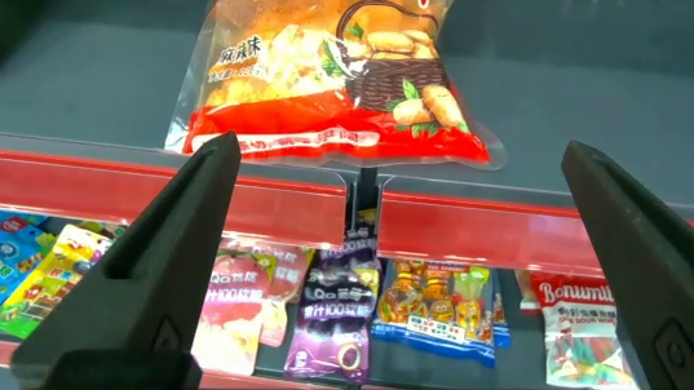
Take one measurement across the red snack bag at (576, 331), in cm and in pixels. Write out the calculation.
True span ≈ 9.6 cm
Edge pixels: (546, 336), (615, 325)
Apparent span = √((615 - 546)² + (336 - 325)²) = 70 px
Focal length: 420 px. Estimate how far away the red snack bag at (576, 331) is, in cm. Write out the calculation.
Distance = focal length · true span / apparent span = 420 · 9.6 / 70 = 57.6 cm
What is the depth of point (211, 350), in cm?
57.4
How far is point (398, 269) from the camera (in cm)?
62.5
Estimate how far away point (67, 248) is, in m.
0.646
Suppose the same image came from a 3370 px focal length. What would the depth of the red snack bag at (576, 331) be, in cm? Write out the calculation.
Distance = focal length · true span / apparent span = 3370 · 9.6 / 70 = 462.2 cm
